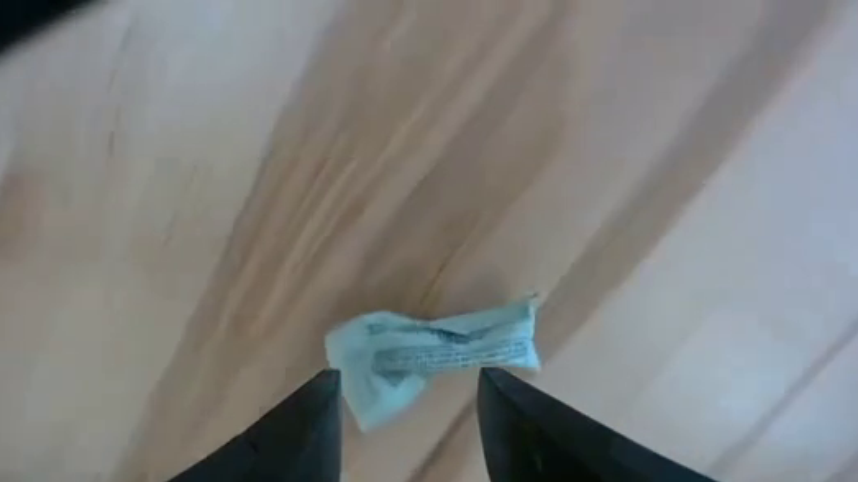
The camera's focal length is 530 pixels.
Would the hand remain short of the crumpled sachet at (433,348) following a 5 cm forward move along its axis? No
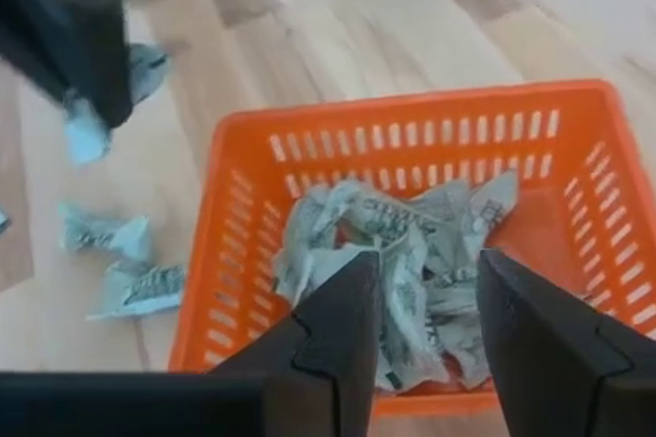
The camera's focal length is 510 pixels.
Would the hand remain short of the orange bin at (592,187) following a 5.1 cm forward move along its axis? Yes
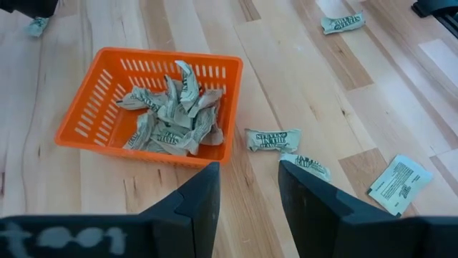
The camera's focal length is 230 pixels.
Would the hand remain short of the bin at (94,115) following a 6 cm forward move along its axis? Yes
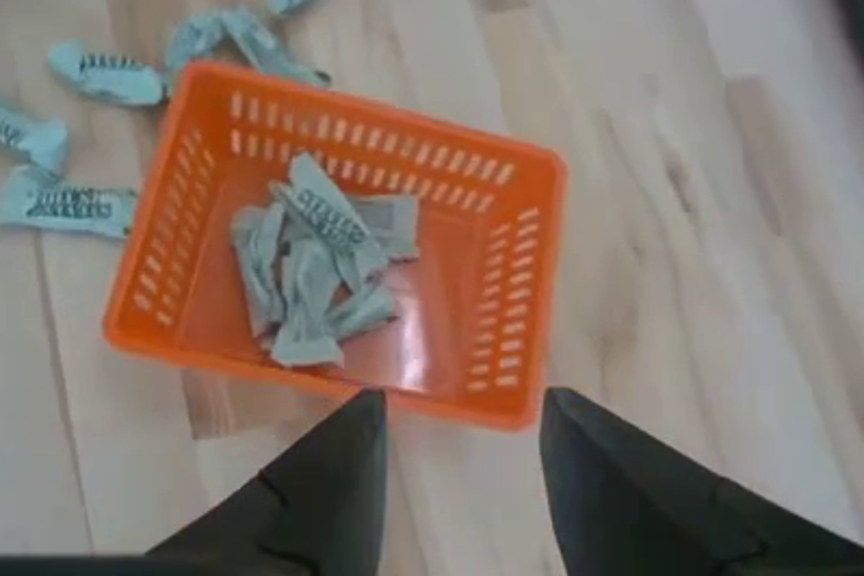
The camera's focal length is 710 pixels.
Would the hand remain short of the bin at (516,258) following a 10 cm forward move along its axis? Yes
